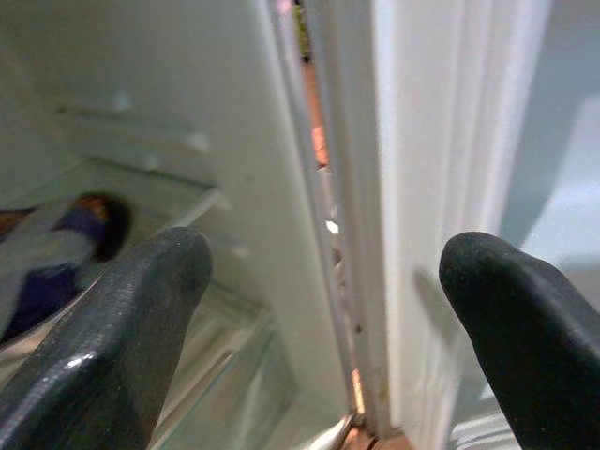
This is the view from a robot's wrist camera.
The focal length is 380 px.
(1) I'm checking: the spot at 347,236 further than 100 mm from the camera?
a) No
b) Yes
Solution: b) Yes
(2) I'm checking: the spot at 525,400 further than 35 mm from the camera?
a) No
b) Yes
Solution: b) Yes
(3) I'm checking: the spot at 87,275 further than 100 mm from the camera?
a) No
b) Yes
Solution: b) Yes
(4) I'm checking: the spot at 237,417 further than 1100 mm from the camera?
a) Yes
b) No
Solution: b) No
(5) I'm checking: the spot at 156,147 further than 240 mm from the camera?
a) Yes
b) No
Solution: a) Yes
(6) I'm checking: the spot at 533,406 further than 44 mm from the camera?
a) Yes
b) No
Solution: a) Yes
